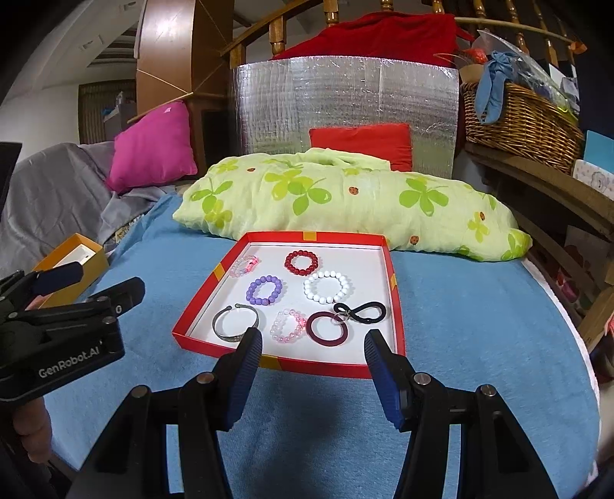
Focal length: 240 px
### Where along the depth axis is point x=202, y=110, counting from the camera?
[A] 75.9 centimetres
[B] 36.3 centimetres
A

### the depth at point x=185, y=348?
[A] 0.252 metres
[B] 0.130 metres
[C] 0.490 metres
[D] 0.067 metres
A

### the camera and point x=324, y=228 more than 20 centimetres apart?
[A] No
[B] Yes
B

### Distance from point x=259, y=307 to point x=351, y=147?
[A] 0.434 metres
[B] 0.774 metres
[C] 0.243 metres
B

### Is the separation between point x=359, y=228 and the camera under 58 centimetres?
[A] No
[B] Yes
B

